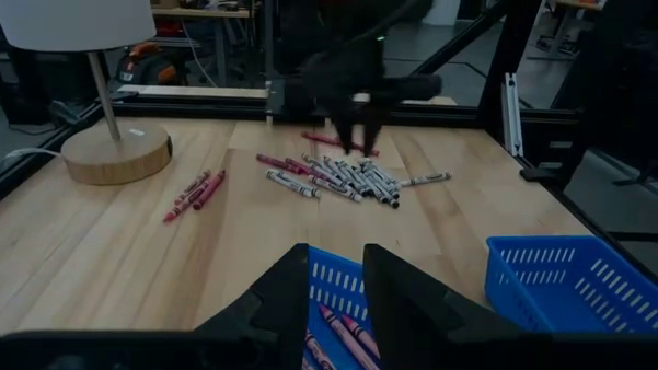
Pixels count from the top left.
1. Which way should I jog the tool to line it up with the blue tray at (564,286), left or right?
right
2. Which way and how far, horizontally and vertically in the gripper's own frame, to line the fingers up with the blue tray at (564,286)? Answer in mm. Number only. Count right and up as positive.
240, -142
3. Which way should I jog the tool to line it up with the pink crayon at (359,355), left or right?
right
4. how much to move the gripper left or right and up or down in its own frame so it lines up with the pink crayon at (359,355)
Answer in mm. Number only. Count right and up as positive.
28, -150
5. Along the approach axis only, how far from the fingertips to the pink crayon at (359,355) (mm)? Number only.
119
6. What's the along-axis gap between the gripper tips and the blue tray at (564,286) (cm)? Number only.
20.1
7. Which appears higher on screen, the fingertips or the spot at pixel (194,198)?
the spot at pixel (194,198)
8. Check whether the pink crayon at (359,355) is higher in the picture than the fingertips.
no
